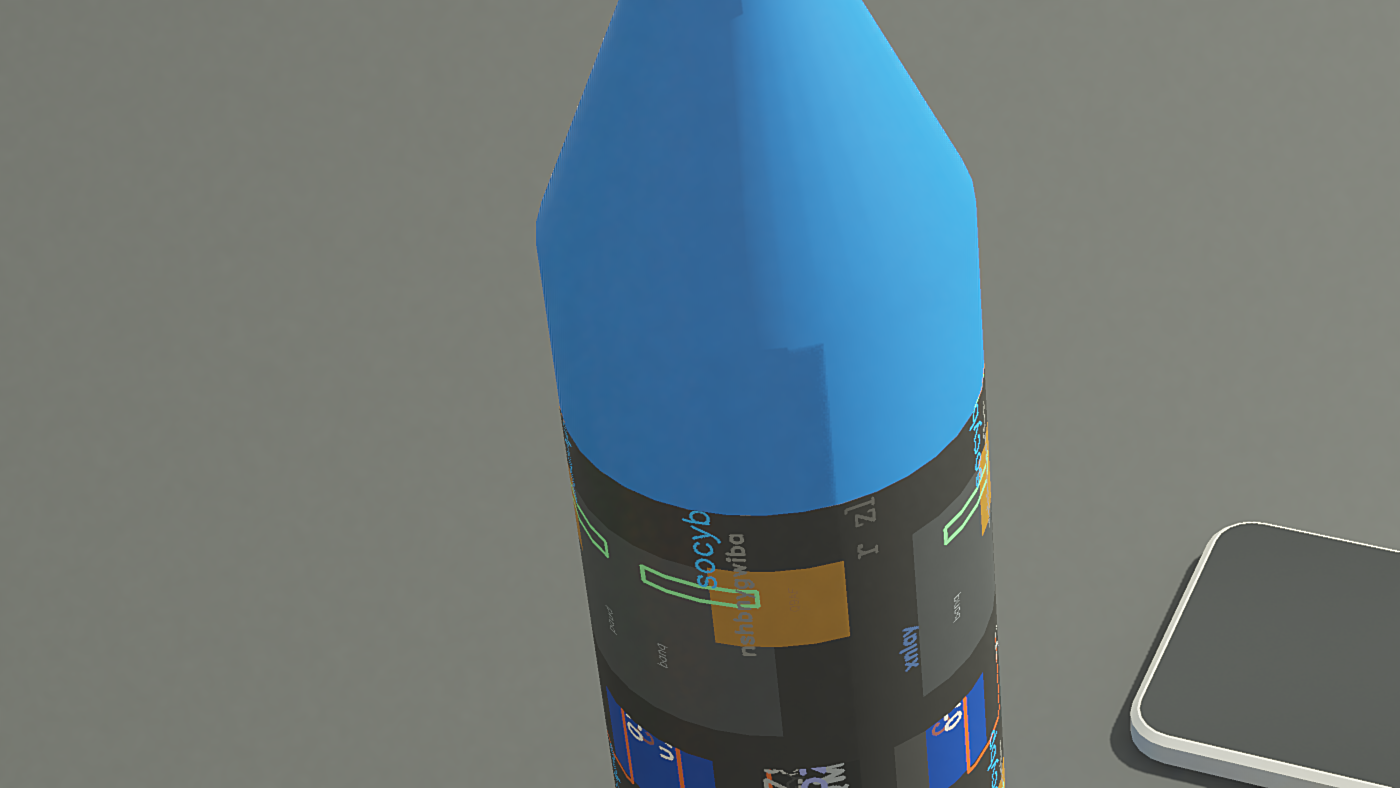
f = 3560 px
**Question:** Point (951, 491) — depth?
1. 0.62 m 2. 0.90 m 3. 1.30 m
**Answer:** 1

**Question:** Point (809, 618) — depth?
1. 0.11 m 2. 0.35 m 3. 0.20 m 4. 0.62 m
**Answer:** 4

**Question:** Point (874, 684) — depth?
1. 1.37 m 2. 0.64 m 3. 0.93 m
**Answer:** 2

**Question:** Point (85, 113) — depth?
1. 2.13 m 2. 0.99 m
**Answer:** 2

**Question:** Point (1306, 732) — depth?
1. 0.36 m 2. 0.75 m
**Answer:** 2

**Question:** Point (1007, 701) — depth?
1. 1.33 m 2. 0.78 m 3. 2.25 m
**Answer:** 2

